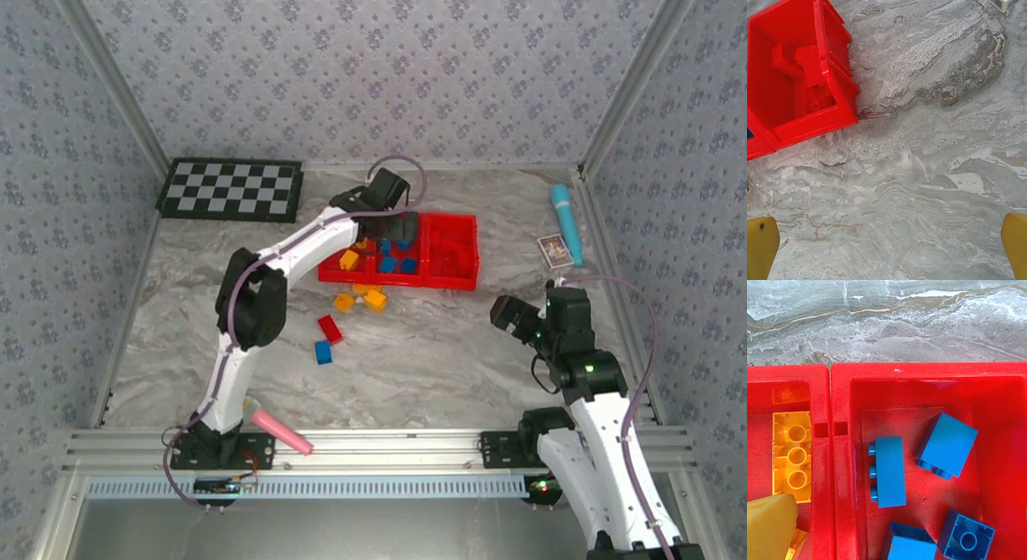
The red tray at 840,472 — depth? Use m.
0.113 metres.

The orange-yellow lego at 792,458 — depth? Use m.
0.167 metres.

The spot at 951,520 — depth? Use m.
0.174 metres.

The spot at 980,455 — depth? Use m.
0.183 metres.

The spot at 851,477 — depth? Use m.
0.114 metres.

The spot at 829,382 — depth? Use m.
0.124 metres.

